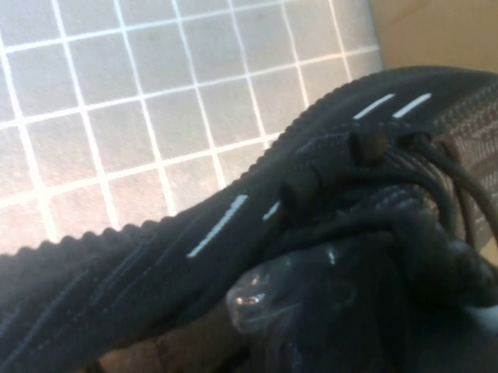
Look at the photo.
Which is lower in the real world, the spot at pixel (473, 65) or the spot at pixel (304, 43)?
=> The spot at pixel (304, 43).
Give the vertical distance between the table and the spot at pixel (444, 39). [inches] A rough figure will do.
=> Approx. 3 inches.
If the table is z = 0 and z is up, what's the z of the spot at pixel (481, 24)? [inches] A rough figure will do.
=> Approx. 4 inches.
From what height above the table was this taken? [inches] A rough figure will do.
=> Approx. 13 inches.
